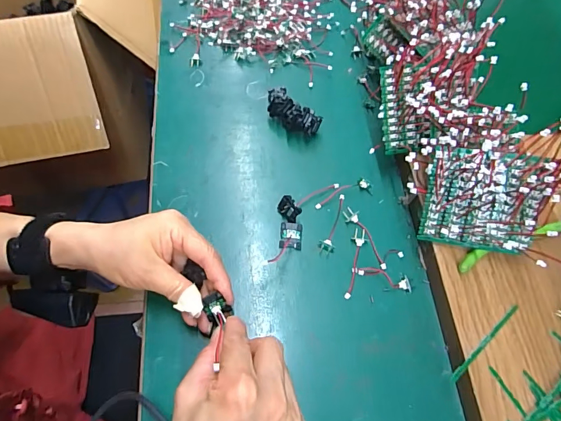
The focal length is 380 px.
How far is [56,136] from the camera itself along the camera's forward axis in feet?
1.683

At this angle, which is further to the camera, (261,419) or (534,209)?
(534,209)

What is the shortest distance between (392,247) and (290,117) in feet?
0.559

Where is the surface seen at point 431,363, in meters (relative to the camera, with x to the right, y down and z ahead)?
(0.124, 0.127, 0.323)

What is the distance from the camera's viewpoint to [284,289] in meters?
0.349

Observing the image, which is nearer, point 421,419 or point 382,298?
point 421,419

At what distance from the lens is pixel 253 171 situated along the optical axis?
40.0 centimetres

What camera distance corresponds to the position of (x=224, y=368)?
0.782 ft

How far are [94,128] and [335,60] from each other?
336 mm

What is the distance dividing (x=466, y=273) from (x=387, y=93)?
177 mm

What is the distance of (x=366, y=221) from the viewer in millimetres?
376

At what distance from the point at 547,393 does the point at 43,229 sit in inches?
16.24

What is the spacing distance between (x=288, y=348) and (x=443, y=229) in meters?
0.168

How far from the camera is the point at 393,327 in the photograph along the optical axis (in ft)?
1.093

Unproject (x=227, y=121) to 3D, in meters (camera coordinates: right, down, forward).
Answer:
(-0.060, -0.100, 0.428)

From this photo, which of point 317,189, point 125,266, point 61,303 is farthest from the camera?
point 317,189

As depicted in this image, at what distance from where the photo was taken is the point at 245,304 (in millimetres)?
337

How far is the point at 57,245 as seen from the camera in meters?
0.304

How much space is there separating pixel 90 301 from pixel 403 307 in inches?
11.06

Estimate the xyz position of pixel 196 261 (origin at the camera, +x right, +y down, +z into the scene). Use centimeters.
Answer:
(-6.6, 4.0, 30.2)

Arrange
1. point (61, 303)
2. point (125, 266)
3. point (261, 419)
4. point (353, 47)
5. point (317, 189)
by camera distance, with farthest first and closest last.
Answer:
point (353, 47), point (317, 189), point (61, 303), point (125, 266), point (261, 419)

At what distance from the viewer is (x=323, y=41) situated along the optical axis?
1.594 feet

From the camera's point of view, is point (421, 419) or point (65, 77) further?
point (65, 77)
